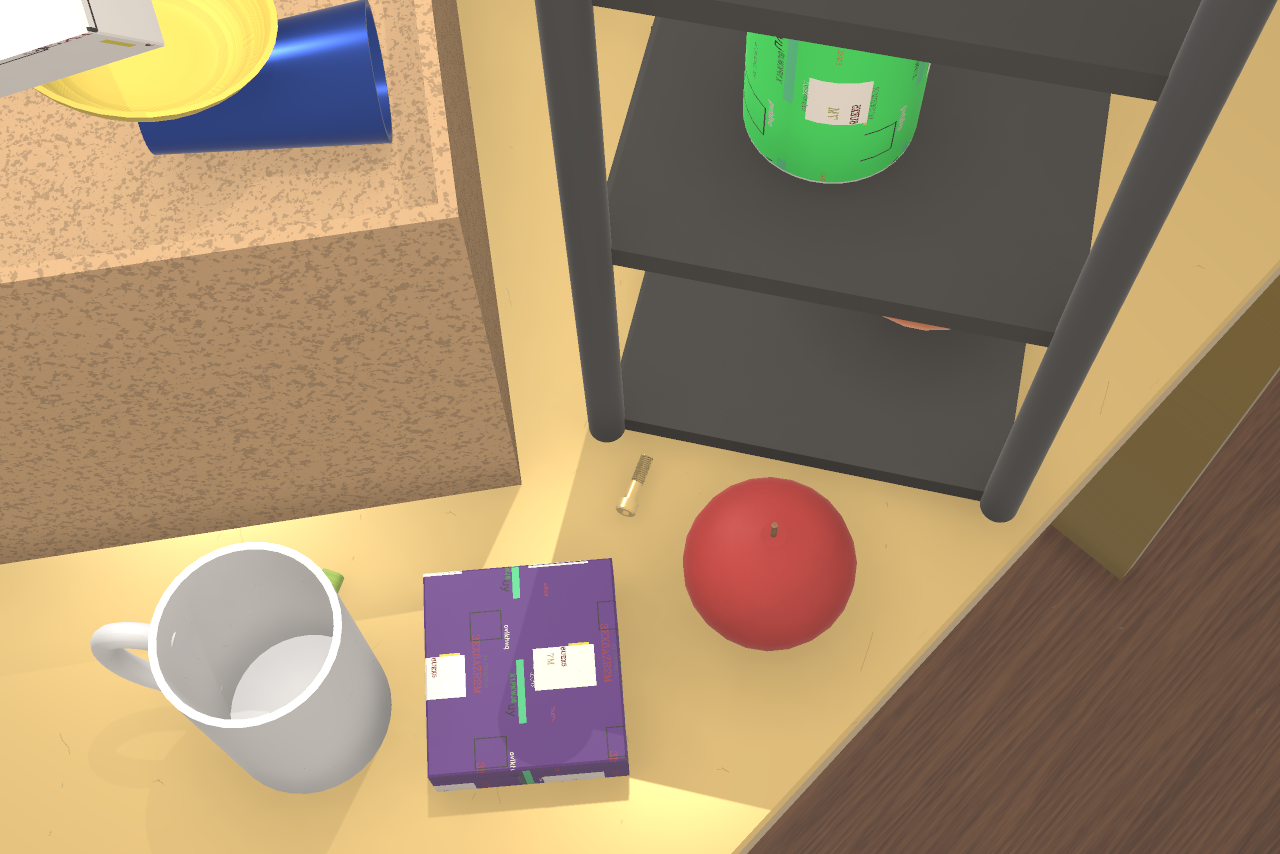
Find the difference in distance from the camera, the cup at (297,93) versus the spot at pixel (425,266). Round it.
It's 20 cm farther away.
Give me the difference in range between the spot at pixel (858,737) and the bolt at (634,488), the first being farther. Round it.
It's 85 cm farther away.
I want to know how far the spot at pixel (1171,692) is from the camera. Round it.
About 156 cm.
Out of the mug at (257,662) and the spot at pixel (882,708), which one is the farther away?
The spot at pixel (882,708) is deeper.
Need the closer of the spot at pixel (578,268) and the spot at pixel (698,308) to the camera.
The spot at pixel (578,268) sits closer.
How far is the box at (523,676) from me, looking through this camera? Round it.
Approximately 64 cm.
